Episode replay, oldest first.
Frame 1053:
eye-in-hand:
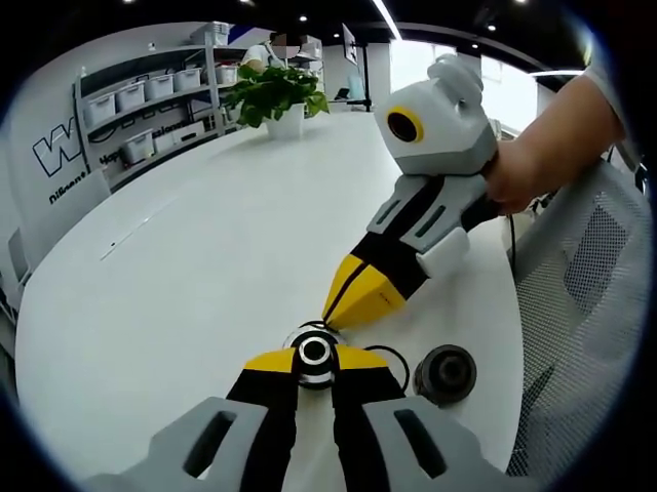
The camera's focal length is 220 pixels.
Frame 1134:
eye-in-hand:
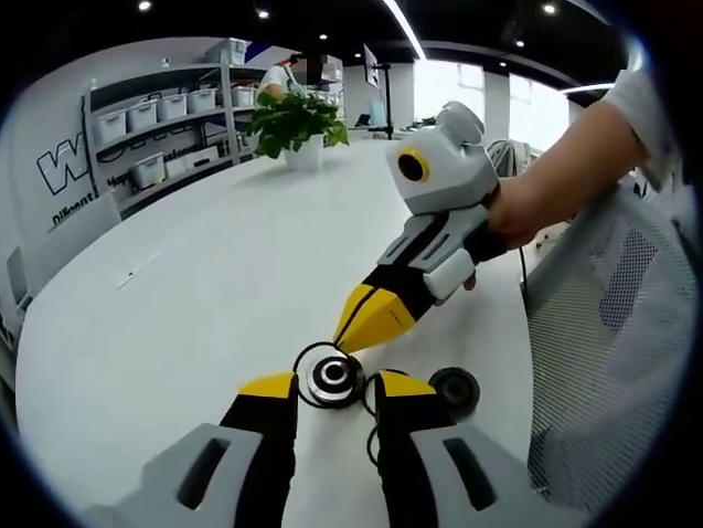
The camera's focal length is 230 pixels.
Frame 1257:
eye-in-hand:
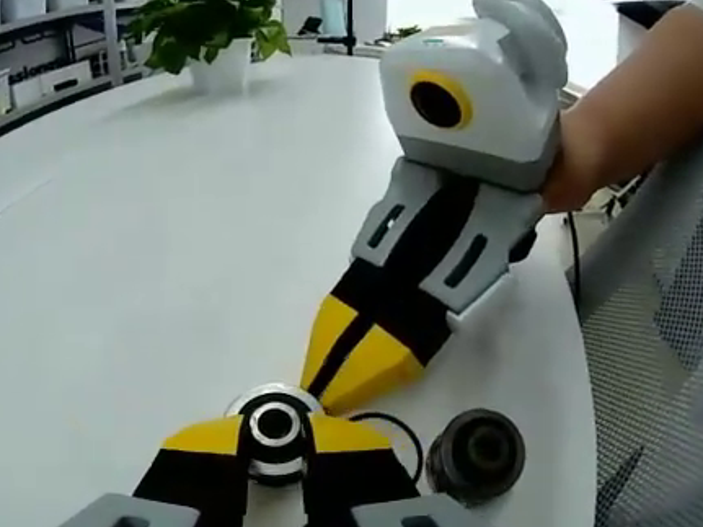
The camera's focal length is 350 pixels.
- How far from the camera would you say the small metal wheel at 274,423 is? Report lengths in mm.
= 122
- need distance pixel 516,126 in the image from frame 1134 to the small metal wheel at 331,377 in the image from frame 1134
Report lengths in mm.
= 5842
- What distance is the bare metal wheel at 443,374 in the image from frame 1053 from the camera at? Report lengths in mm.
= 102
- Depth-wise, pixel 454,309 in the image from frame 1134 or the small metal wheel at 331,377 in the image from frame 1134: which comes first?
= small metal wheel at 331,377 in the image from frame 1134
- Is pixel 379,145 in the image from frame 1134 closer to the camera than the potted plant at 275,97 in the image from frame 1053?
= No.
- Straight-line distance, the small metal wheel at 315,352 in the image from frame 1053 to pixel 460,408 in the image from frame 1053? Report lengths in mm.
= 110
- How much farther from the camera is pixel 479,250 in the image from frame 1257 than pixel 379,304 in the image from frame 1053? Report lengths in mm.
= 21
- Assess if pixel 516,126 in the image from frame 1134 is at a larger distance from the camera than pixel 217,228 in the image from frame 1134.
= Yes.
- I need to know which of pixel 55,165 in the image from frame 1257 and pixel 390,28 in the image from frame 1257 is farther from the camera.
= pixel 390,28 in the image from frame 1257
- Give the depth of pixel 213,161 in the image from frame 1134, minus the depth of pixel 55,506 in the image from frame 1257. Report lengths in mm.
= 1845
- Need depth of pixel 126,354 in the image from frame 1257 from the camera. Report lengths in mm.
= 151
